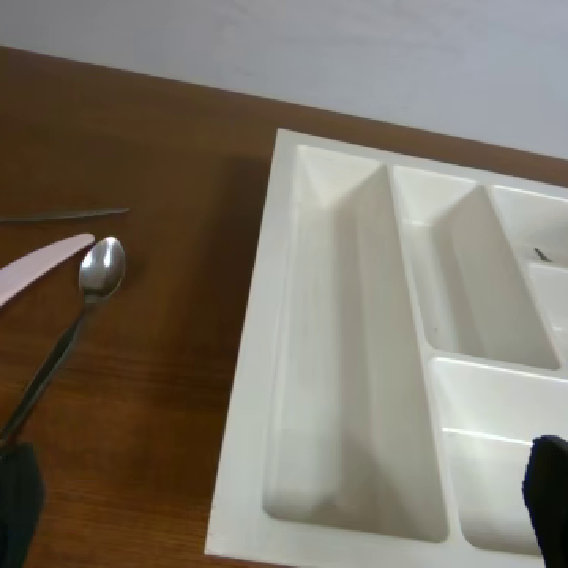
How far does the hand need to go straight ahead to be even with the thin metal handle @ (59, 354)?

About 0.160 meters, forward only.

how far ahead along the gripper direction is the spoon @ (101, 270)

0.209 meters.

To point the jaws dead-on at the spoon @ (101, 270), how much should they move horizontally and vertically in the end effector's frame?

Move 0.111 meters left and 0.055 meters down.

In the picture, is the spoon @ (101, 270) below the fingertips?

No.

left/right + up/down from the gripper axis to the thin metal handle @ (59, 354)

Move 0.123 meters left and 0.082 meters down.

